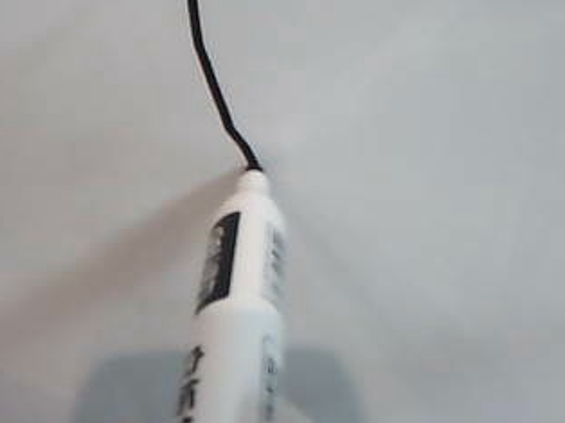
Q: depth from camera for the spot at pixel (319, 308)
Report lengths in inches. Answer in a sentence.
A: Relative to the camera, the spot at pixel (319, 308) sits at a depth of 8 in.
Q: Tell me the distance from the camera to the spot at pixel (364, 407). Report lengths in inches. Answer in a sentence.
A: The spot at pixel (364, 407) has a depth from the camera of 9 in.
Q: From this vantage point, how far off is the spot at pixel (531, 384), in inches? Tell me briefly.
A: The depth of the spot at pixel (531, 384) is 8 in.
Q: Report the depth value at the spot at pixel (335, 344). Report lengths in inches. Answer in a sentence.
A: In camera coordinates, the spot at pixel (335, 344) has a depth of 9 in.
Q: how far apart the spot at pixel (531, 384) and the spot at pixel (335, 344)
Report lengths in inches. Answer in a sentence.
A: The spot at pixel (531, 384) and the spot at pixel (335, 344) are 2 in apart.
